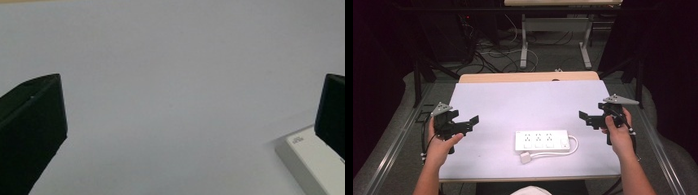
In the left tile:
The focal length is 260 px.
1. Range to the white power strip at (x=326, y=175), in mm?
250 mm
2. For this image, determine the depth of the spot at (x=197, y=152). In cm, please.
26.6 cm
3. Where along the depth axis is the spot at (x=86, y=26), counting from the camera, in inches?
13.9 in
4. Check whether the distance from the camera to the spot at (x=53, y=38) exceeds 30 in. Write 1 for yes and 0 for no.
0
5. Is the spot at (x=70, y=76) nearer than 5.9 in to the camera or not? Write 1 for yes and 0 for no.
0
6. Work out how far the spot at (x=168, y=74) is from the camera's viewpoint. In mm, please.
326 mm
